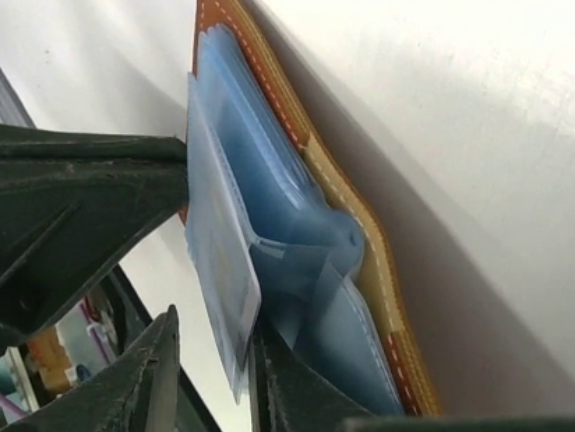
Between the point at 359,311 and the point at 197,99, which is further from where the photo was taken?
the point at 197,99

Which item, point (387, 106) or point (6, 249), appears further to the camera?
point (6, 249)

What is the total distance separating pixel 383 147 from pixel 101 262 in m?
0.106

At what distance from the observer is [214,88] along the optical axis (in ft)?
0.436

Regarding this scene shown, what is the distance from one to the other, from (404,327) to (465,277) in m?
0.015

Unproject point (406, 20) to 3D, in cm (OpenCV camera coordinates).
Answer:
(2.0, -3.3, 9.8)

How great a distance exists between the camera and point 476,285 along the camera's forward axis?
10.3cm

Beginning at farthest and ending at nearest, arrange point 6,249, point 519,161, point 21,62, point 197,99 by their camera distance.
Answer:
point 21,62 > point 6,249 > point 197,99 > point 519,161

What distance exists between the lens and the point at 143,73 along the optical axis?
208 millimetres

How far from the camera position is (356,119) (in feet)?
0.382

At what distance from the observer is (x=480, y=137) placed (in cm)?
9.3

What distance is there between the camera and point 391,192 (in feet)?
0.376

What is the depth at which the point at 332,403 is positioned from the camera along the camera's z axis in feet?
0.278

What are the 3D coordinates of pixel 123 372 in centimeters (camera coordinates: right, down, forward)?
(-3.0, 2.8, 9.6)

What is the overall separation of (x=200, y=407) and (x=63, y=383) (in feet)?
7.372

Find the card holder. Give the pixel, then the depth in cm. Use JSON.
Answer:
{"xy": [344, 186], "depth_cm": 11.1}

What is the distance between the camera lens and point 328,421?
76 mm

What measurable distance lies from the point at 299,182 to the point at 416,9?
1.50 inches
